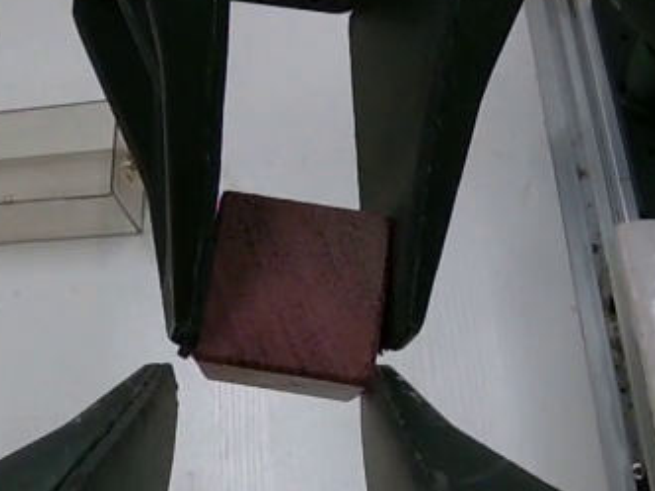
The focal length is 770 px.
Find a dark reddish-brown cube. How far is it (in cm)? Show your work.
Pixel: (292, 320)
Edges: (211, 283), (381, 311)
Size in pixels = sqrt((381 - 211)**2 + (311 - 283)**2) = 172 px
Actual size ~ 2.8 cm
Depth = focal length * actual size / size in pixels = 770 * 2.8 / 172 = 12.5 cm
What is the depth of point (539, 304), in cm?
51.0
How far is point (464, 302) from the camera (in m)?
0.517
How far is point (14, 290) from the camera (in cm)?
56.4
